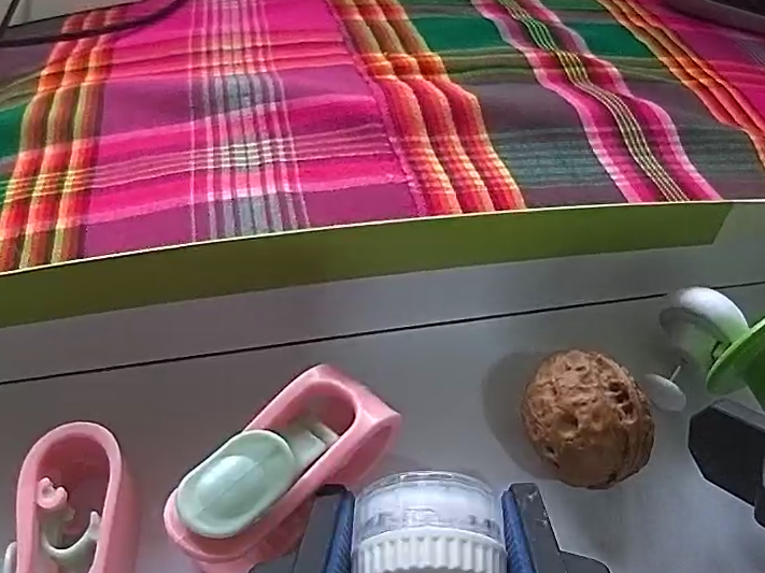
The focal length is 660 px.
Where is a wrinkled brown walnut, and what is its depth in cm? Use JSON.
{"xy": [584, 409], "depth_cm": 12.6}
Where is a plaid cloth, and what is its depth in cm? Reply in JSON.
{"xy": [357, 69], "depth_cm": 23.5}
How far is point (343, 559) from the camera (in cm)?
10.2
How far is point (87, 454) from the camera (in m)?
0.115
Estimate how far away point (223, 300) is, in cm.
13.6
